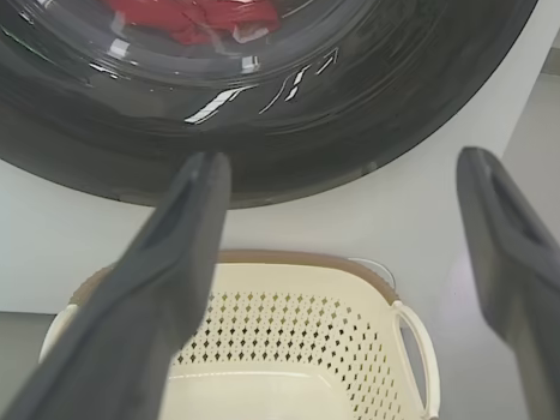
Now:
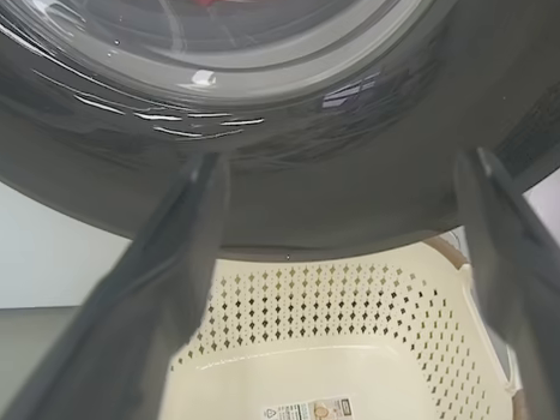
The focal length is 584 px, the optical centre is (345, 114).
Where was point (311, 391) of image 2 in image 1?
[243, 413]
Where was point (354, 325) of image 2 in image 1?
[290, 353]
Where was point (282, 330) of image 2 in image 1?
[221, 352]
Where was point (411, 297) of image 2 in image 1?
[346, 329]
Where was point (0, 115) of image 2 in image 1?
out of view
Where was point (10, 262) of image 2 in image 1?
out of view
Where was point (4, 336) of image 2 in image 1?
out of view
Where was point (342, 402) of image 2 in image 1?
out of view
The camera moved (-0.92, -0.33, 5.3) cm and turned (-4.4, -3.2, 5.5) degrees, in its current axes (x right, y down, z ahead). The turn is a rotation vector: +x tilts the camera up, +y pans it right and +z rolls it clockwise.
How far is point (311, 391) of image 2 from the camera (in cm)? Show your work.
In image 1: (243, 413)
Lens distortion: small
With the camera's turn undone = (243, 413) rotated by (4.4, 3.2, -5.5) degrees = (305, 363)
Shift in y = 363 - 391 = -28 px
Pixels from centre = 363 - 114 = 249 px
Depth = (focal length * move down - pixels from centre * move ahead) / shift = (584 * (-0.33) - 249 * 5.3) / (-28) = (-192.72 - 1319.7) / (-28) = -1512.42 / (-28) = 54.0 cm
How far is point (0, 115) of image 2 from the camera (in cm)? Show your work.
In image 1: out of view, so can't triangulate
Depth by eye: about 37.4 cm
